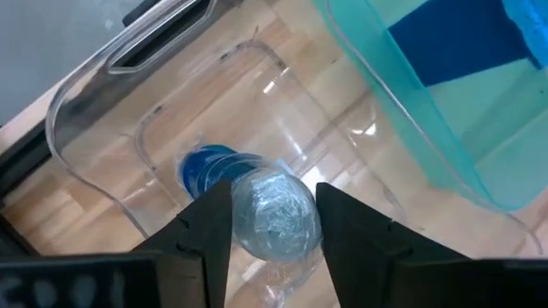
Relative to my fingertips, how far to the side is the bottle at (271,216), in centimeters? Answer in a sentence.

Seen from the wrist camera, the bottle at (271,216) is offset from the fingertips by 0.4 centimetres to the left.

